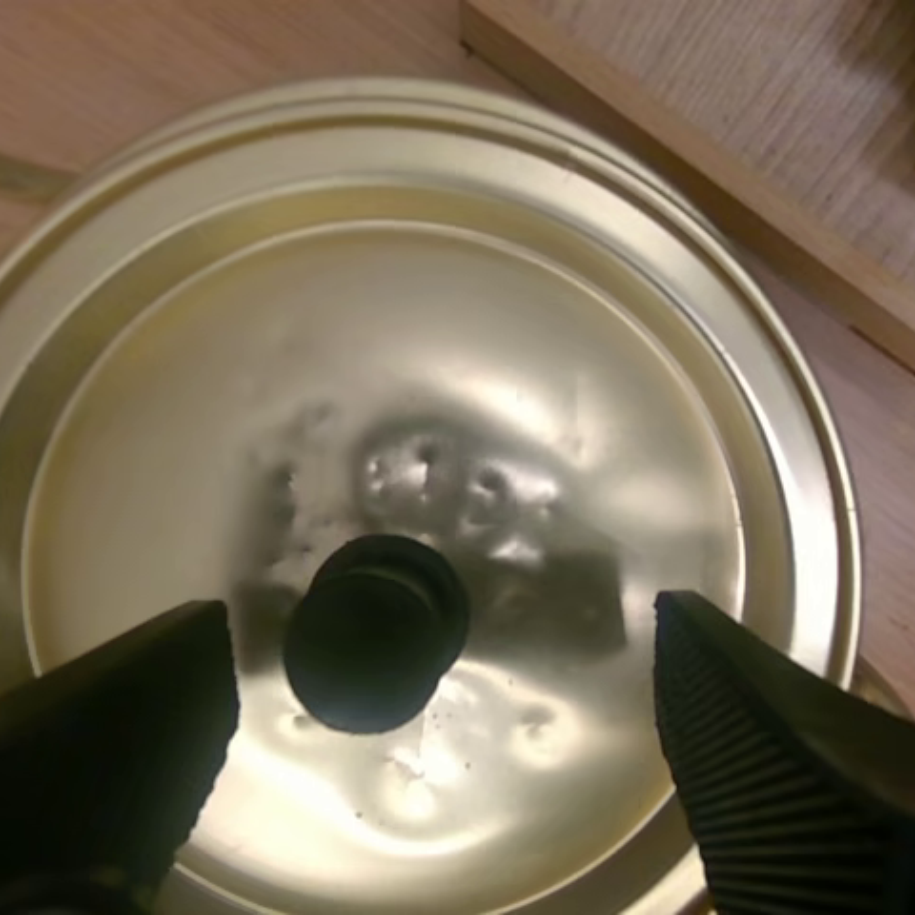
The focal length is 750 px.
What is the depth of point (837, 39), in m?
0.189
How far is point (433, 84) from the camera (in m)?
0.121
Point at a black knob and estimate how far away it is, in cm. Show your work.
Pixel: (378, 628)
Edges: (319, 719), (429, 550)
Size in the image = √((429 − 319)² + (719 − 550)²) = 202 px
Real size ≈ 3.1 cm
Distance from the camera = focal length × real size ÷ size in the image = 750 × 3.1 ÷ 202 = 11.5 cm
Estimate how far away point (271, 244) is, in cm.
12.7
